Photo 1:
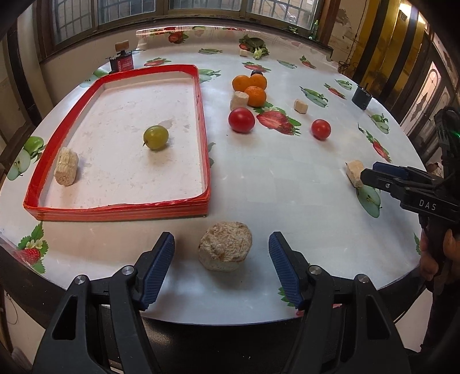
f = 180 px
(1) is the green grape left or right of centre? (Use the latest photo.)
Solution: left
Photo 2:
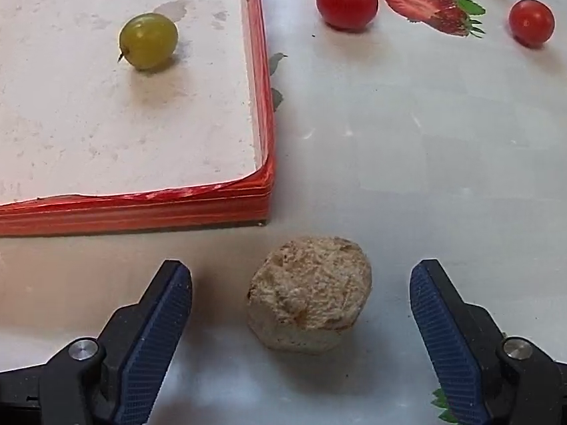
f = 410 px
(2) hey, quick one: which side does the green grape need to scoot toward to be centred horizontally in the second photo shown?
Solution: right
